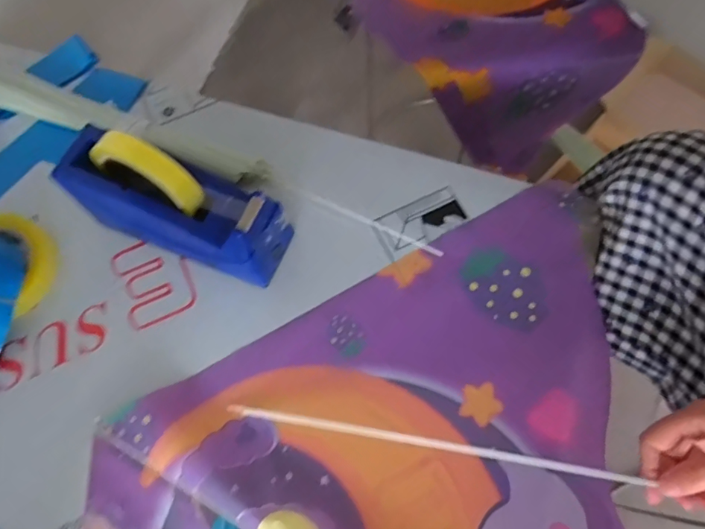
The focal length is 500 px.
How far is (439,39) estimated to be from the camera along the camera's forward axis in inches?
26.90

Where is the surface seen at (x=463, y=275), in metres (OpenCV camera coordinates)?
(0.109, 0.011, 0.492)

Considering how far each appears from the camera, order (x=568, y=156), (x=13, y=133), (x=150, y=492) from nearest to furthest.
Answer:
(x=150, y=492) → (x=13, y=133) → (x=568, y=156)

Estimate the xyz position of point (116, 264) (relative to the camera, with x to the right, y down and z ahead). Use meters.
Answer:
(-0.246, 0.000, 0.518)

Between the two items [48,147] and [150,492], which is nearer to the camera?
[150,492]

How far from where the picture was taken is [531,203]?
20.24 inches

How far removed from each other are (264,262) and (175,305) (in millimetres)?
105

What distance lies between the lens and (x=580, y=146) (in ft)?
3.414

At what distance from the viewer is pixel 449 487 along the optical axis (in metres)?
0.418

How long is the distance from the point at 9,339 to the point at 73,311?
6.3cm

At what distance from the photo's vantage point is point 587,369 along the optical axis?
1.479ft

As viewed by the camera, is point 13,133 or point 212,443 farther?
point 13,133

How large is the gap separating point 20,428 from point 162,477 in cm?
14.4

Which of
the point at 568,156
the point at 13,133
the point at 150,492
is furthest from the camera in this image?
the point at 568,156

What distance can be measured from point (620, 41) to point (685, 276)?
42.1 cm

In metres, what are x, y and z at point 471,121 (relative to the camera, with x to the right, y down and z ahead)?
(0.167, -0.201, 0.697)

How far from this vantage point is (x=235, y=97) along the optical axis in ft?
3.770

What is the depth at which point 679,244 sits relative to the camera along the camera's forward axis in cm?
42.4

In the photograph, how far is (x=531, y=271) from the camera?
49.0 cm

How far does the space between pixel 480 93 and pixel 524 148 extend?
15.2 cm

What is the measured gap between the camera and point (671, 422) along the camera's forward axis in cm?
37.1

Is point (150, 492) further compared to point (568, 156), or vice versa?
point (568, 156)

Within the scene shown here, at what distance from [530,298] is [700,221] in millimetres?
151
